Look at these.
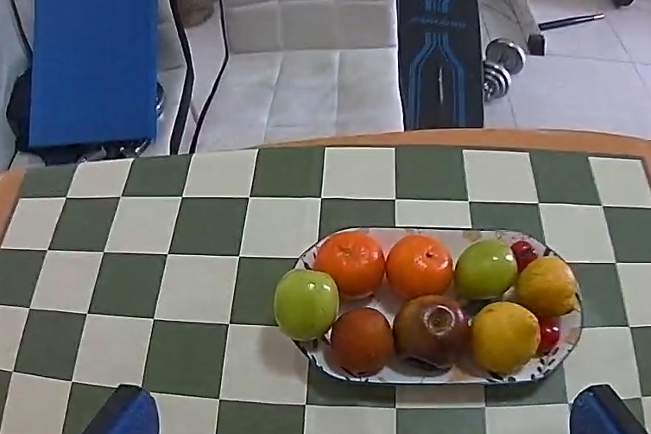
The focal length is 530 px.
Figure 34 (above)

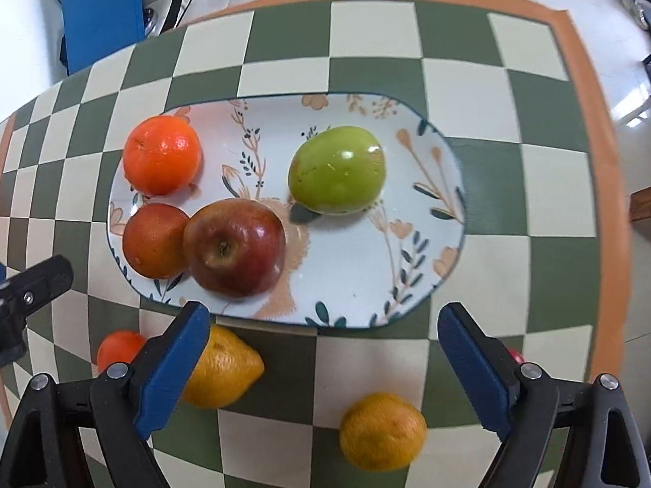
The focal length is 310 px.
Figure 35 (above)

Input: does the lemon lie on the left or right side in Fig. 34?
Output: Right
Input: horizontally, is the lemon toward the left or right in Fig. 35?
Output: Left
